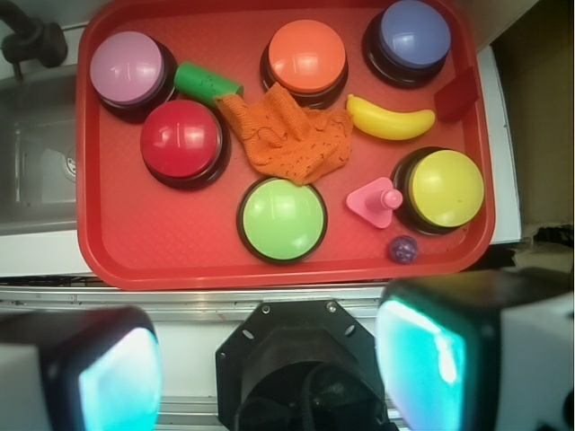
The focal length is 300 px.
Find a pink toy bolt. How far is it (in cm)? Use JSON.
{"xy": [376, 201], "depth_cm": 26.5}
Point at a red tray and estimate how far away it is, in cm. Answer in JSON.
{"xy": [180, 260], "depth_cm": 28.7}
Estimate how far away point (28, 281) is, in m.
0.286
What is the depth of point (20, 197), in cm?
28.6
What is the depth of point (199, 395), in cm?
28.3
